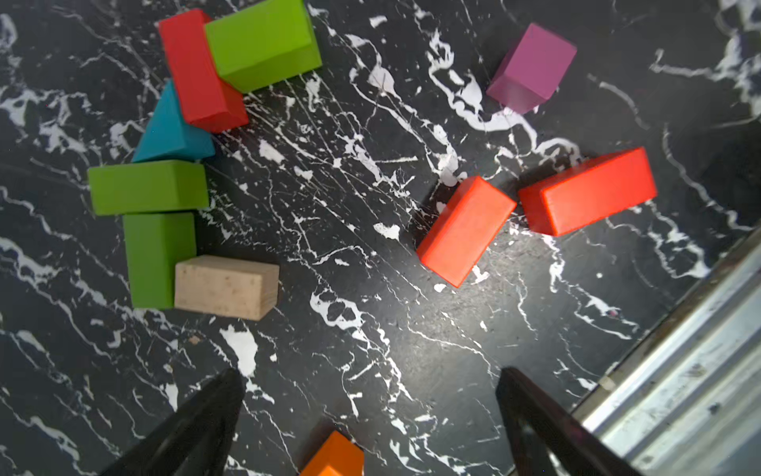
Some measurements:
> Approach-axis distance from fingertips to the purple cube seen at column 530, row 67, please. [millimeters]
107 mm
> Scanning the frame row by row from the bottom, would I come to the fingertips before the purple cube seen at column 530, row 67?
Yes
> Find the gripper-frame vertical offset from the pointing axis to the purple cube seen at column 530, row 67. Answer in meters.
Up: 0.098 m
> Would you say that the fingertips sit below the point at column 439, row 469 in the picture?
No
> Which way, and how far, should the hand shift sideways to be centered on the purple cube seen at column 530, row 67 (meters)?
Right: 0.088 m
